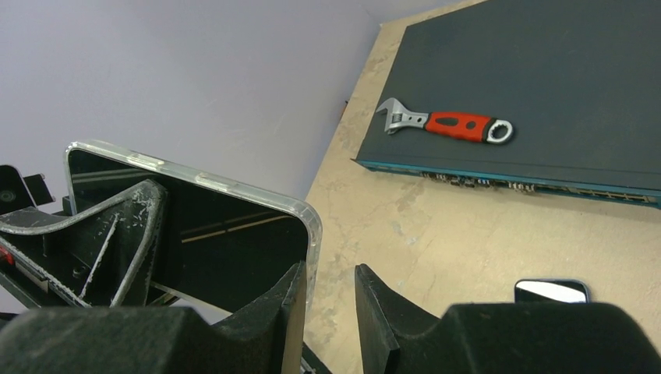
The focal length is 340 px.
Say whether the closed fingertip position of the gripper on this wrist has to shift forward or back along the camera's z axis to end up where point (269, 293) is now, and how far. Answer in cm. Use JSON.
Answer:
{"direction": "back", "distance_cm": 4.6}

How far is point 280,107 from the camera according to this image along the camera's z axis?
735mm

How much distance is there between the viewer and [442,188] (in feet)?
1.70

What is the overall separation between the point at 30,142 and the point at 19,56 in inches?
4.96

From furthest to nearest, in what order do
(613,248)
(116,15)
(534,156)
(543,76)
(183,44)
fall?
1. (183,44)
2. (116,15)
3. (543,76)
4. (534,156)
5. (613,248)

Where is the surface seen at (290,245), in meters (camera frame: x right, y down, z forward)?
(-0.021, 0.024, 0.151)

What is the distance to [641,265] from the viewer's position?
1.047 ft

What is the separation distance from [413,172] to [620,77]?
0.28 metres

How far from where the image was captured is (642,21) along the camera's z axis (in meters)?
0.35

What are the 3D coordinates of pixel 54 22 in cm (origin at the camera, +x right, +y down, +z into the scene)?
(-42.7, -25.7, 50.6)

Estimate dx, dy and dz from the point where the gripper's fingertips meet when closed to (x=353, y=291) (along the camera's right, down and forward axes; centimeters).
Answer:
(3.0, 14.5, 43.0)

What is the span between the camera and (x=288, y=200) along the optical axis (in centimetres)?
14.6

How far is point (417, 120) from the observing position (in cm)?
53.1

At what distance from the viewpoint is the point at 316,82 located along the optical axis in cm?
77.1

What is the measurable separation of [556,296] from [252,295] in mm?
335

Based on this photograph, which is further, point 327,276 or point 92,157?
point 327,276

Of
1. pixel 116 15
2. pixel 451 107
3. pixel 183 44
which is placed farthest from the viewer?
pixel 183 44

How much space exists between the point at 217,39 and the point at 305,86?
0.670ft

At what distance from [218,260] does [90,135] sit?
1.777 ft

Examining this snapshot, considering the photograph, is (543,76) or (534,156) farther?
(543,76)

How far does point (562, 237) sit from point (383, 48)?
566 mm

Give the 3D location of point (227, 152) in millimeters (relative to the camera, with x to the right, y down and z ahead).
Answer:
(-223, -80, 691)

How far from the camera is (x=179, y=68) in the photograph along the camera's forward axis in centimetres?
61.1

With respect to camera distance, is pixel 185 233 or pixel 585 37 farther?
pixel 585 37

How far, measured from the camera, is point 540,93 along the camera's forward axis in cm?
40.6

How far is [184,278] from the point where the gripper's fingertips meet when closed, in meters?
0.09

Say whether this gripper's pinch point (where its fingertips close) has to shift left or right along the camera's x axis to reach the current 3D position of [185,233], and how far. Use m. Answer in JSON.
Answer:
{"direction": "left", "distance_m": 0.073}
